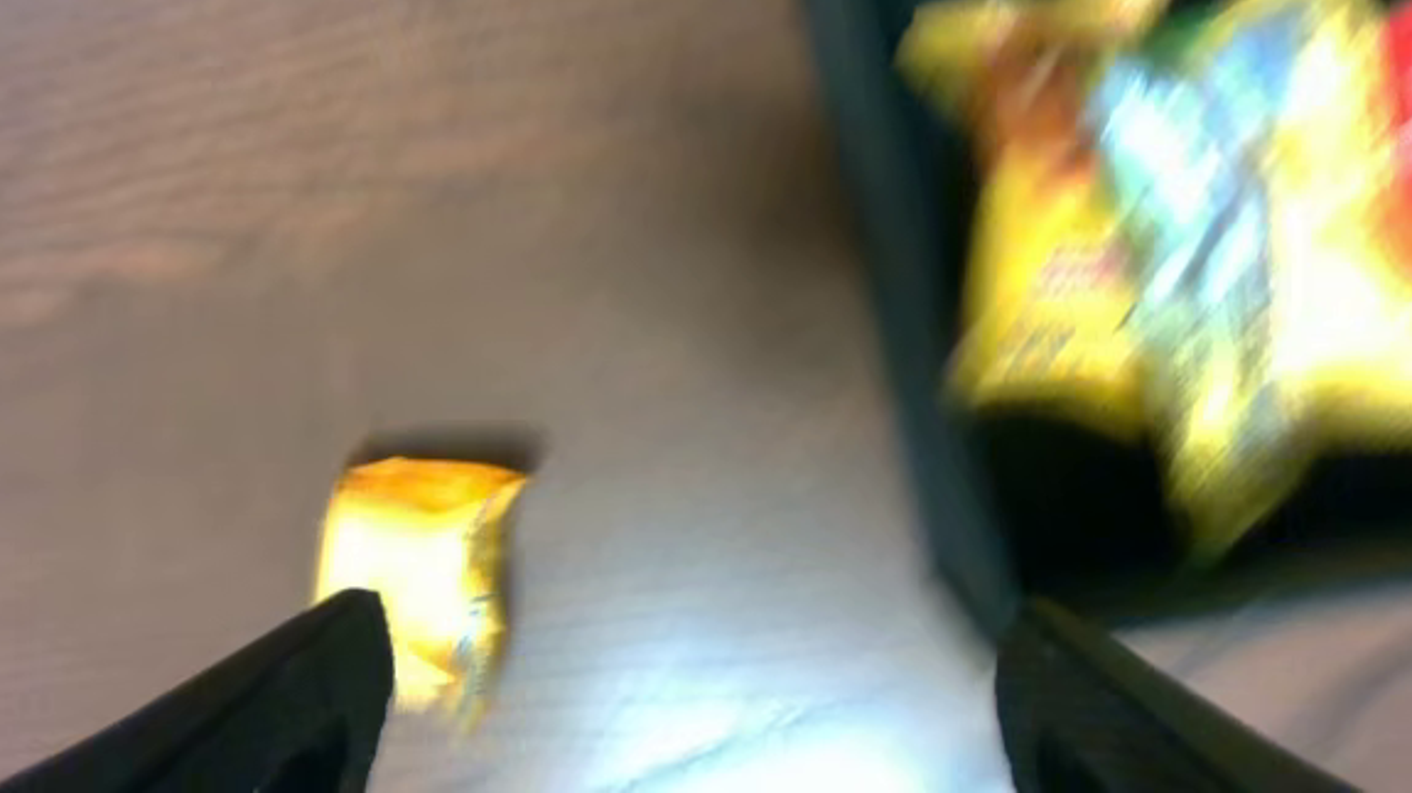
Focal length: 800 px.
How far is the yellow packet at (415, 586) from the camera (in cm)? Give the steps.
Actual span: about 5.3 cm
Endpoints: (320, 574), (500, 598)
Apparent span = sqrt((500 - 320)^2 + (598 - 574)^2) = 182 px
Depth = focal length * actual span / apparent span = 800 * 5.3 / 182 = 23.3 cm
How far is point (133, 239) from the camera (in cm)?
28.2
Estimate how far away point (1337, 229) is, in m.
0.180
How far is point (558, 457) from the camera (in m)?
0.248
